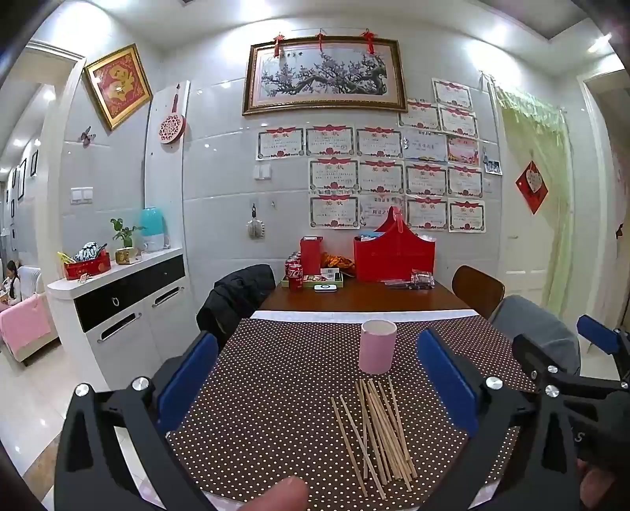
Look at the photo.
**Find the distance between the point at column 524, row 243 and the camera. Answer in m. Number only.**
1.36

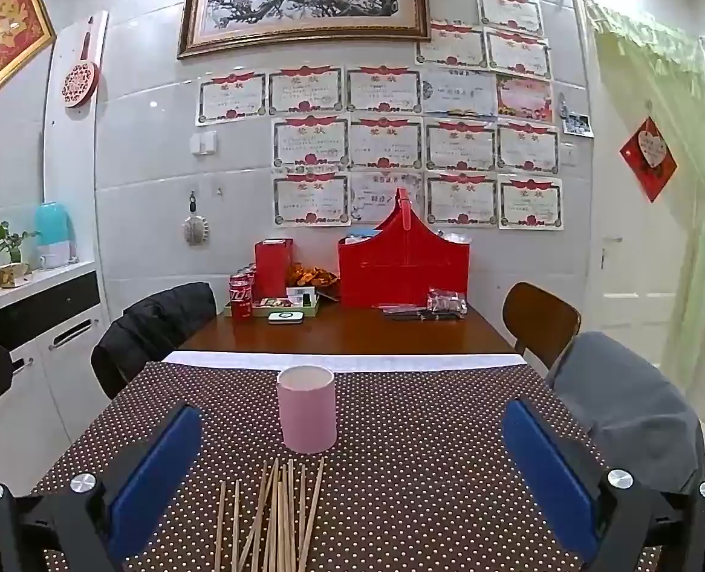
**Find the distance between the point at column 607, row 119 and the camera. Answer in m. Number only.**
1.27

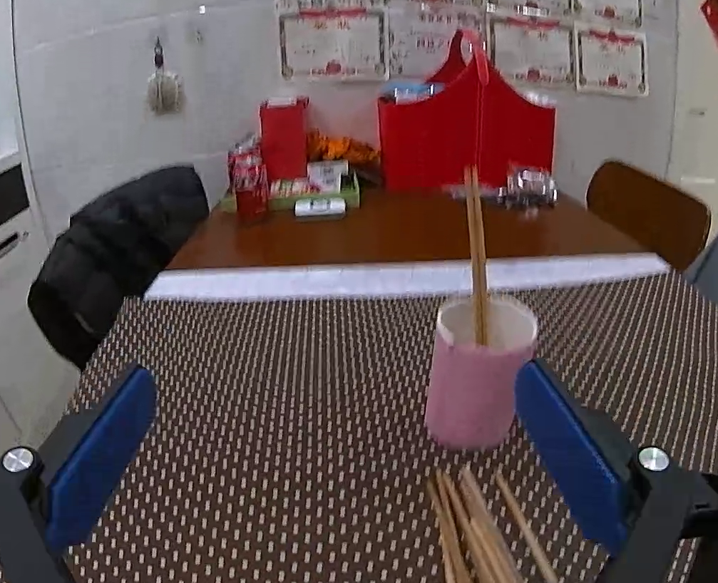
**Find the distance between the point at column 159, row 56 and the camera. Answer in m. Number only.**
0.94

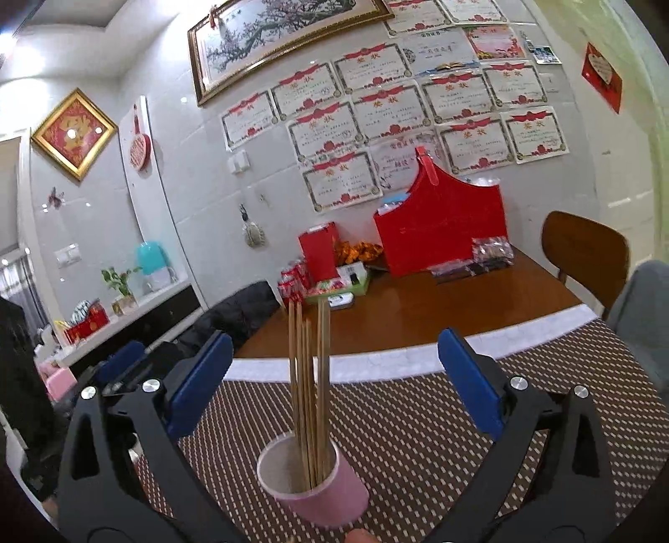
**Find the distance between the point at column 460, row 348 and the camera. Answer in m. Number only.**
0.09

